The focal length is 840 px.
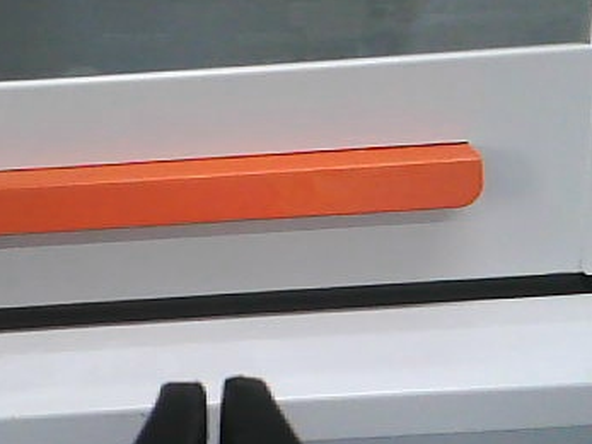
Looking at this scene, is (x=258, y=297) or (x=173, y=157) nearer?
(x=173, y=157)

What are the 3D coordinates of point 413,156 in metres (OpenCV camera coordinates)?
(0.049, -0.028, 0.363)

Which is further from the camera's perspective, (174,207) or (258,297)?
(258,297)

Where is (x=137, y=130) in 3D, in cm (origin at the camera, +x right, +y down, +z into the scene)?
(-6.8, -3.9, 35.7)

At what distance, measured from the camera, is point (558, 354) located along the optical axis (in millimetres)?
364

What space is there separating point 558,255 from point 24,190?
0.786 ft

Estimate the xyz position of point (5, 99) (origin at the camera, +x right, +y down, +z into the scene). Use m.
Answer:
(-0.122, -0.051, 0.346)

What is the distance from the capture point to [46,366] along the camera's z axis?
1.151 feet

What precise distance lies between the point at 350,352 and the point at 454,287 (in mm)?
71

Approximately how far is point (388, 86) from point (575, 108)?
0.08 meters

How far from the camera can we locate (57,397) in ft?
1.10

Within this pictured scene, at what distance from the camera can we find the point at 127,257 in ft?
1.20

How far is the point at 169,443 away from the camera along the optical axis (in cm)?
9.5

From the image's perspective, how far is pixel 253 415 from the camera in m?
0.10

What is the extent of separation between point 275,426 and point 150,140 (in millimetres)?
271

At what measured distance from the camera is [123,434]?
336mm

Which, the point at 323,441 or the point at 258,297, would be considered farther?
the point at 258,297

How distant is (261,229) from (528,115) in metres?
0.12

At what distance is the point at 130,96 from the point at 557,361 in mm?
209

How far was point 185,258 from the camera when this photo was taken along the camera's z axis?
14.65 inches

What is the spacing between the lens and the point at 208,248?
0.37 metres
